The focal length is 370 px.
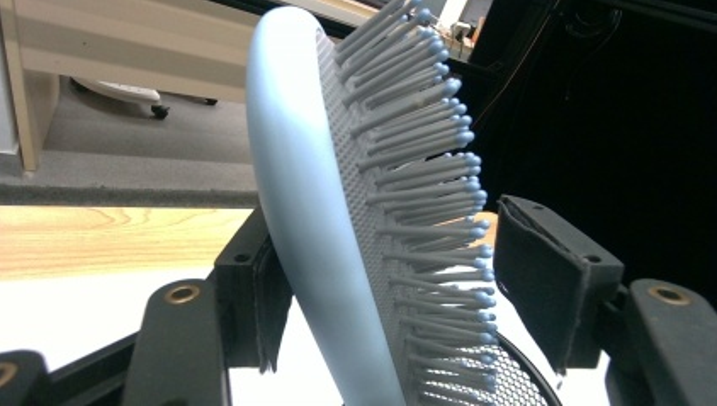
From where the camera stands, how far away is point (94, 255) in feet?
0.874

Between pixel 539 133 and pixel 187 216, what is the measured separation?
53.29 inches

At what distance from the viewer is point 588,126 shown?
1.198 metres

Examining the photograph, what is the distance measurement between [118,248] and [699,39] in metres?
1.311

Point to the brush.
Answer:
(355,209)

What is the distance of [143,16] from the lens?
39.89 inches

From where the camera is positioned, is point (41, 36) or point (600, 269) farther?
point (41, 36)

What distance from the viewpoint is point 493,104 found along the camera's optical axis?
1263 millimetres

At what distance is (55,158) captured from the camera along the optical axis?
1.204 meters

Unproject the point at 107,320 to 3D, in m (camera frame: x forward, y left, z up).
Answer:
(0.214, 0.146, -0.068)

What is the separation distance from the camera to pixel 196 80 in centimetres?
118.8

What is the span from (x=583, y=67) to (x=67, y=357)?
58.07 inches

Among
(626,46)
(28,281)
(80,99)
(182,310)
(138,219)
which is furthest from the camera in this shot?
(80,99)

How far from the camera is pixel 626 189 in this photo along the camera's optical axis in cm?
108.8

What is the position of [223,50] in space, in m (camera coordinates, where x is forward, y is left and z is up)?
(1.154, 0.425, 0.481)

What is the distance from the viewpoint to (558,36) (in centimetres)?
117.5

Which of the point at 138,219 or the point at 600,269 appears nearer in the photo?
the point at 600,269

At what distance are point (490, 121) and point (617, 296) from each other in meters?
1.331
